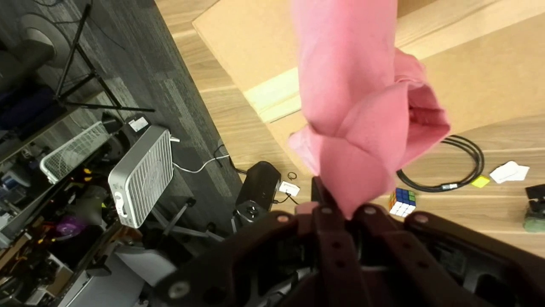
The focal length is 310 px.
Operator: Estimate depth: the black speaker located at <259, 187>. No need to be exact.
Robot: 1.0 meters.
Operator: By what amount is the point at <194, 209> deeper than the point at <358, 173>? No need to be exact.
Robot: 2.5 meters.
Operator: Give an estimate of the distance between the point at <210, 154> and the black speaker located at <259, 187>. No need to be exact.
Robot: 1.3 meters.
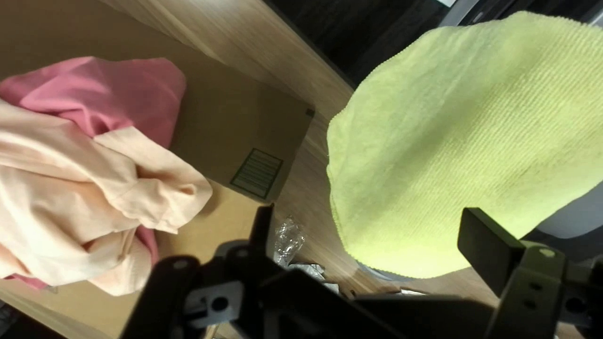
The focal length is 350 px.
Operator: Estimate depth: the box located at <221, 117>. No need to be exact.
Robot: 0.4 meters.
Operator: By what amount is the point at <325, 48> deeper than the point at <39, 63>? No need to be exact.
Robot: 0.8 meters.
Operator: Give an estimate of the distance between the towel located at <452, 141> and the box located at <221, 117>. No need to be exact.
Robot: 0.3 meters.
